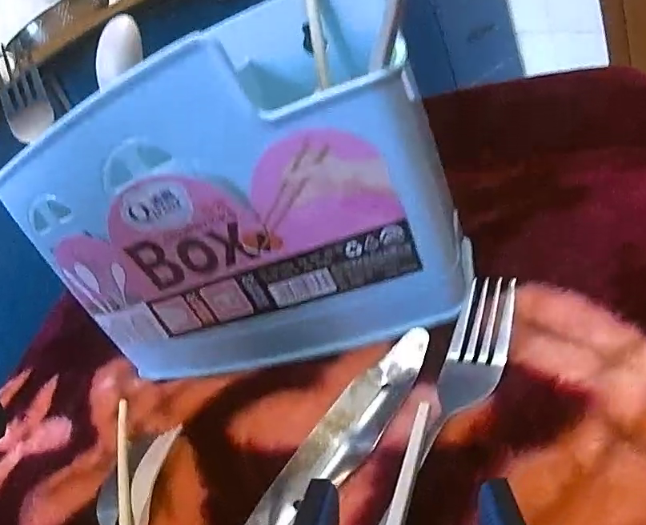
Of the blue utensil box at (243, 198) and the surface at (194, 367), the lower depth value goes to the blue utensil box at (243, 198).
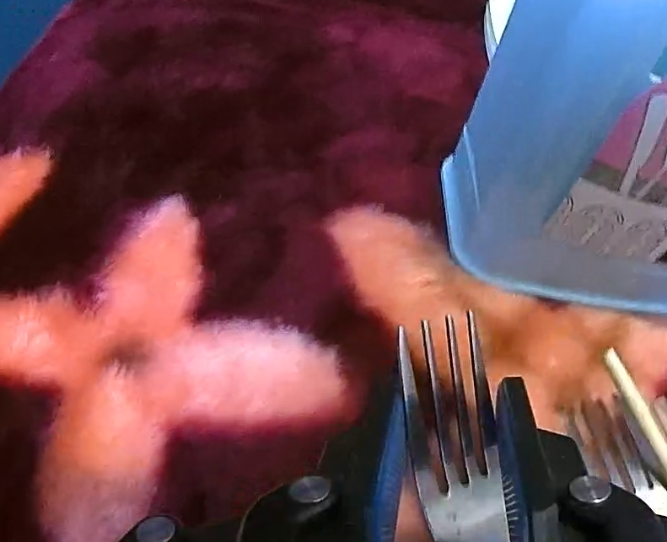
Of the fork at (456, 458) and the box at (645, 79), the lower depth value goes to the box.
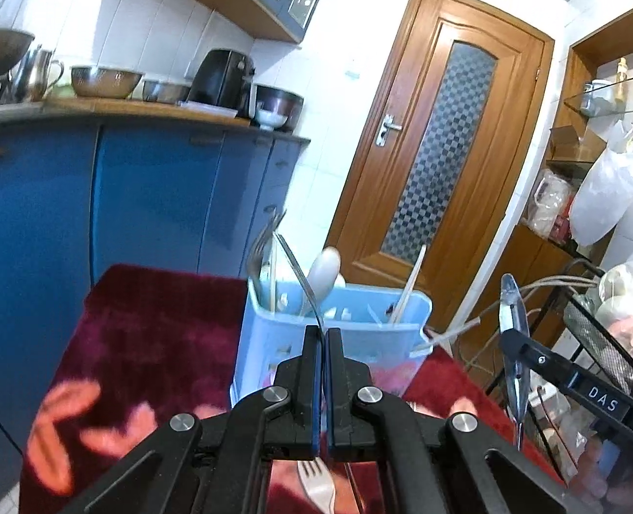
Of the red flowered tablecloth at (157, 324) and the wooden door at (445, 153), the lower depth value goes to the red flowered tablecloth.
